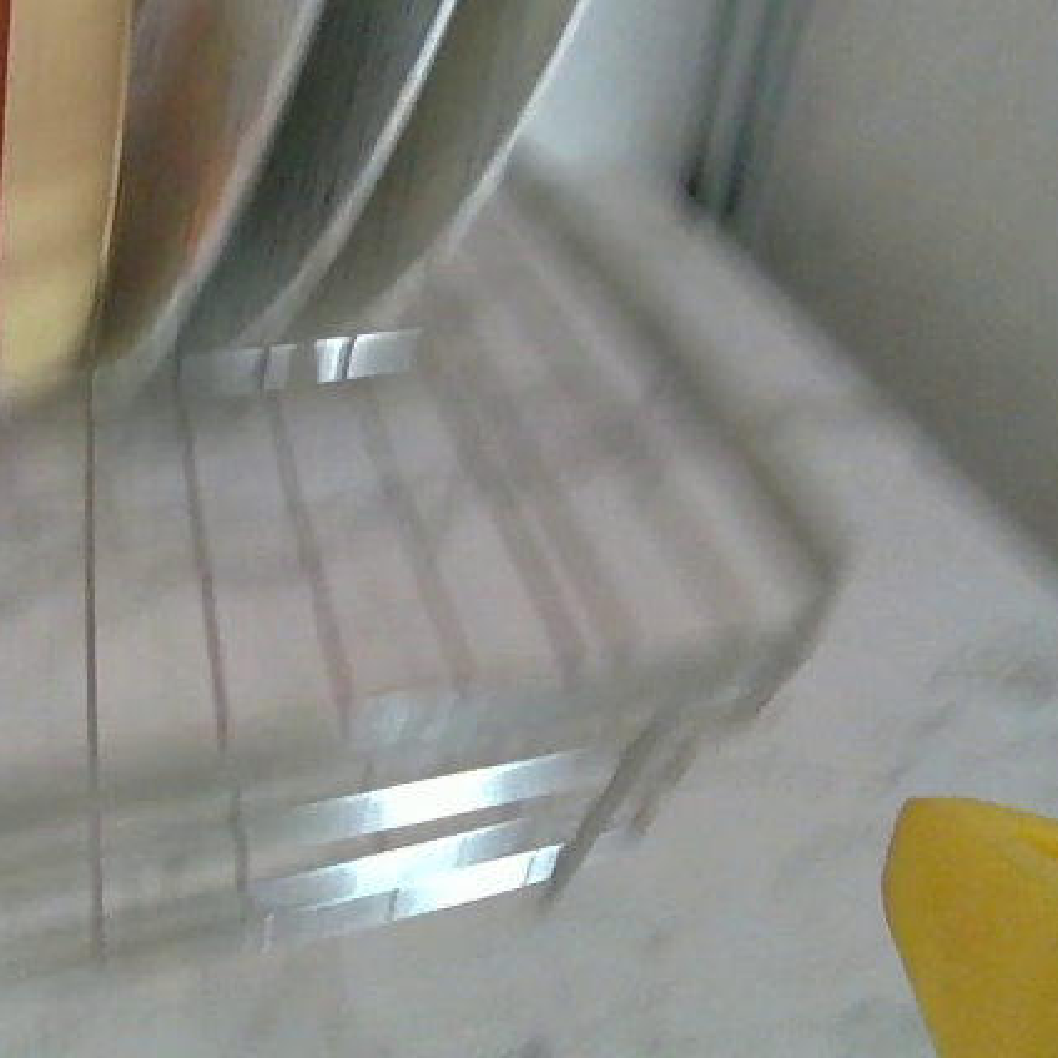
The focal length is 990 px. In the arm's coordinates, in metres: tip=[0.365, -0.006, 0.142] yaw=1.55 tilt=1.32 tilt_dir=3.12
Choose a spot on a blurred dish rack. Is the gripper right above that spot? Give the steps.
Blurred dish rack: at (397, 822)
Spot straight below the gripper: below the picture
Error right in the picture ≈ -0.002 m
Error up in the picture ≈ 0.083 m
Picture right, in the arm's axes = (cos(yaw), sin(yaw)) = (cos(1.55), sin(1.55)) = (0.021, 1.000)
Picture up, in the arm's axes = (-sin(yaw), cos(yaw)) = (-1.000, 0.021)
Move = error right · picture right + error up · picture up = -0.002 · (0.021, 1.000) + 0.083 · (-1.000, 0.021) = (-0.083, 0.000) m
Target = tip + move = (0.365, -0.006) + (-0.083, 0.000) = (0.282, -0.006) m
Length of the move = √((-0.083)² + 0.000²) = 0.083 m
Lined up (within 0.02 m)? 0.083 ≥ 0.02, so no
